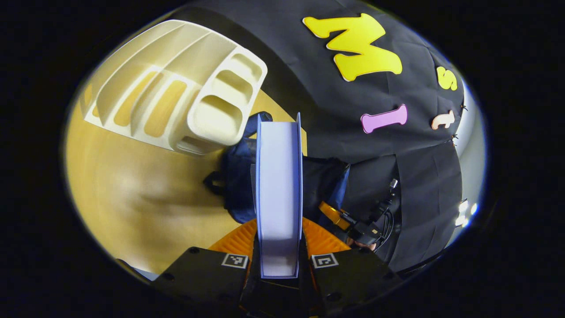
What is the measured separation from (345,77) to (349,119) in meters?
0.283

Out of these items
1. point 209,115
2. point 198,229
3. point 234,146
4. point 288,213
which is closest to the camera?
point 288,213

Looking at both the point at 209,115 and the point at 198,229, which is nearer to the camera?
the point at 209,115

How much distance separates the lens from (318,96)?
1.679ft

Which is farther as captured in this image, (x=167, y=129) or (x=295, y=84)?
(x=295, y=84)

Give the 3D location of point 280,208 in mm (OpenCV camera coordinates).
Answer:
(-1, 45, 112)

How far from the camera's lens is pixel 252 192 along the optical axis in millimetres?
381

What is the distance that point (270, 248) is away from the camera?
103 millimetres

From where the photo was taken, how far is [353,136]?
77.3cm

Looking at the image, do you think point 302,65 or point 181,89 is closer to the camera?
point 181,89

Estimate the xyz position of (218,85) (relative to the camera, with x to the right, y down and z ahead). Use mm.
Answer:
(-102, -136, 178)

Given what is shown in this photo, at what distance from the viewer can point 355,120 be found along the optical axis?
619 mm

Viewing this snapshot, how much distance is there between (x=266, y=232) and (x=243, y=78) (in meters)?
0.263

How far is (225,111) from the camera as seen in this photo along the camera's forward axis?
20.0 cm

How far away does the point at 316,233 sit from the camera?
10.5 cm

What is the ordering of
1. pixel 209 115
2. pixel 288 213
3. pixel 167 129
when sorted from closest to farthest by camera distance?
pixel 288 213, pixel 209 115, pixel 167 129

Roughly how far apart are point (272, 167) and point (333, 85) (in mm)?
505

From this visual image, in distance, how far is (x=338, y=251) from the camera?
66 millimetres

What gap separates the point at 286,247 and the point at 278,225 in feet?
0.090

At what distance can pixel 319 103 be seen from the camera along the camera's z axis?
550mm

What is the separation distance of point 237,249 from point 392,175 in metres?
1.059

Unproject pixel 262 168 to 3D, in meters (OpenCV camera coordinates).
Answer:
(-0.016, 0.008, 0.117)

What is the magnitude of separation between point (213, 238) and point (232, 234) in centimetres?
27.4
